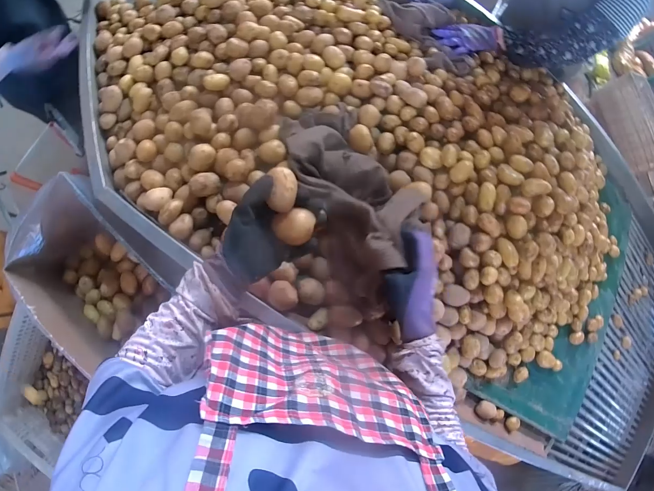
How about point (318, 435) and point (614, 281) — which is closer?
point (318, 435)

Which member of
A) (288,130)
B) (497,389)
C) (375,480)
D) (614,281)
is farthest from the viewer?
(614,281)

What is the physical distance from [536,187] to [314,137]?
1.314ft

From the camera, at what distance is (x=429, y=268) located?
1.375 feet

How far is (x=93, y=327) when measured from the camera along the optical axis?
62.5 centimetres

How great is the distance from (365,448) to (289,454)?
6.0 cm

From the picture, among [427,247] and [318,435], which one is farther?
[427,247]

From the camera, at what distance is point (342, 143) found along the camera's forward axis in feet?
1.836

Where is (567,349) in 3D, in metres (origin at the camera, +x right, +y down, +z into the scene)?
(0.636, 0.270, 0.679)

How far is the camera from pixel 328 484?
18.0 cm

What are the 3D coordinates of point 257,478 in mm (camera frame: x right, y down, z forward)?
(-48, 147, 171)

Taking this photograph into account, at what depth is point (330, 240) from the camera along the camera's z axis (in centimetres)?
54.5

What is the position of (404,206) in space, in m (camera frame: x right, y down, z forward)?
(0.108, -0.055, 0.454)

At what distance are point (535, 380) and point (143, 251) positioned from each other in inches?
36.80

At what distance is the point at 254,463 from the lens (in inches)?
7.10

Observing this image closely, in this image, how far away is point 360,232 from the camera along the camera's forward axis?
46.6 centimetres

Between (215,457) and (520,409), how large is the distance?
0.752 m

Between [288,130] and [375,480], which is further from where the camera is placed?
[288,130]

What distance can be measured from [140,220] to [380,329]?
44.5 cm

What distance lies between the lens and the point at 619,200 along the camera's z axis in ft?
2.550

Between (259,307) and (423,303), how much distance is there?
24.6cm

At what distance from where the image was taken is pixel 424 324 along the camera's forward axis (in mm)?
414

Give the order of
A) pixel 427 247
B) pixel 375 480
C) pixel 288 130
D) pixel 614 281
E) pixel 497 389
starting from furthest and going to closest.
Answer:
pixel 614 281, pixel 497 389, pixel 288 130, pixel 427 247, pixel 375 480
